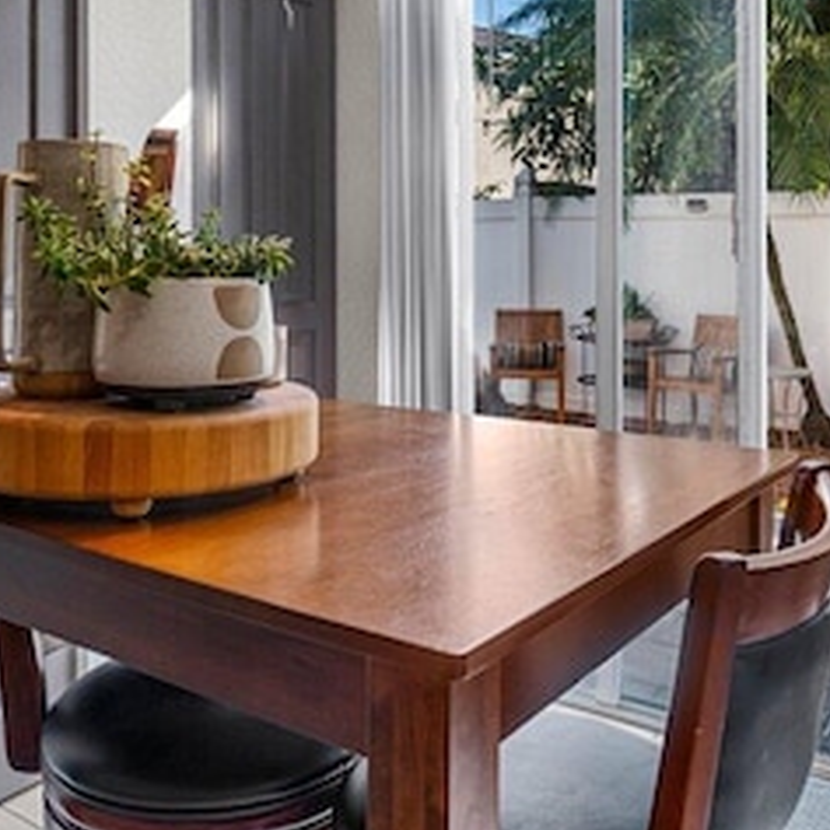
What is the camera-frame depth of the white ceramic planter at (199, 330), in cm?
104.4
